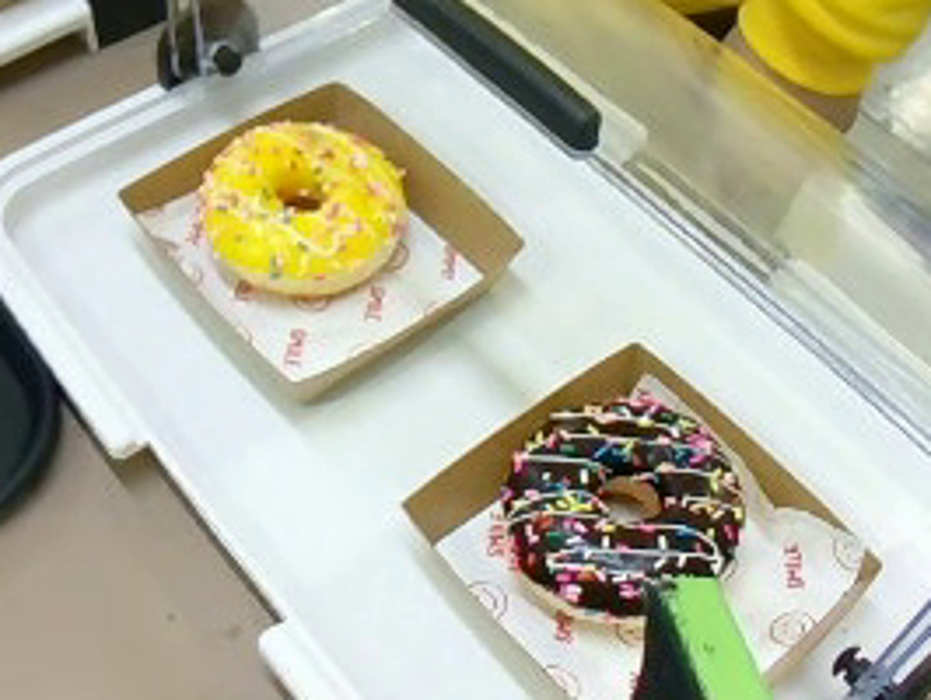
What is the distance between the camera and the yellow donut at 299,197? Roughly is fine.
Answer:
approximately 601 millimetres
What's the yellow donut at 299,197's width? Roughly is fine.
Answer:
approximately 93 millimetres
